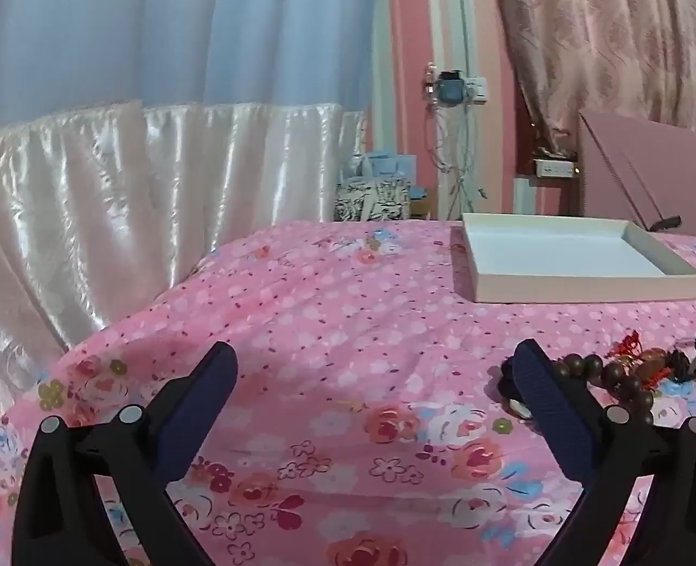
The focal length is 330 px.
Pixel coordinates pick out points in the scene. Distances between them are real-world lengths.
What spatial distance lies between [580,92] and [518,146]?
13.29 inches

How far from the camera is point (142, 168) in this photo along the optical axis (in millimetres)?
307

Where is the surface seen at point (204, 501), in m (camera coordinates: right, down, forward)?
(-0.084, 0.126, 0.149)

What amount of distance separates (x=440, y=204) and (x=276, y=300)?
99.0 cm

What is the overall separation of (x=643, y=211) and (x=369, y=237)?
1.091 metres

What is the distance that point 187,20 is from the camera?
285 mm

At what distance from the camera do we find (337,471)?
6.75 inches

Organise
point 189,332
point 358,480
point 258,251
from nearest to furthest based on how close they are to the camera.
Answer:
point 358,480 < point 189,332 < point 258,251

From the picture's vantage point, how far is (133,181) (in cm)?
29.9

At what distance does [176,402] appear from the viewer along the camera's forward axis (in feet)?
0.240

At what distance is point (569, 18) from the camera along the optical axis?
682 millimetres

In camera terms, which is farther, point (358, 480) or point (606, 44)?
point (606, 44)

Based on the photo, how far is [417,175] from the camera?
1.169 metres

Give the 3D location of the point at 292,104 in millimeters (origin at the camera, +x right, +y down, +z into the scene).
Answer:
(-120, -363, 613)

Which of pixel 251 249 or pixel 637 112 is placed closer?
pixel 251 249

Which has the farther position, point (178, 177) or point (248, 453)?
point (178, 177)

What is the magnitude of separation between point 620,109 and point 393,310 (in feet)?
4.140

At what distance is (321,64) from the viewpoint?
1.968ft

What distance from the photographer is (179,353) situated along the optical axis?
0.267 m

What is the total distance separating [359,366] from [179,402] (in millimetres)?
195

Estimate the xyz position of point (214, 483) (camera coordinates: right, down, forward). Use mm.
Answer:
(-81, 120, 162)

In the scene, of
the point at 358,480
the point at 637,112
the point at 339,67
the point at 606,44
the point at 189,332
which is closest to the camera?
the point at 358,480

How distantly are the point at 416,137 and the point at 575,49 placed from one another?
702mm
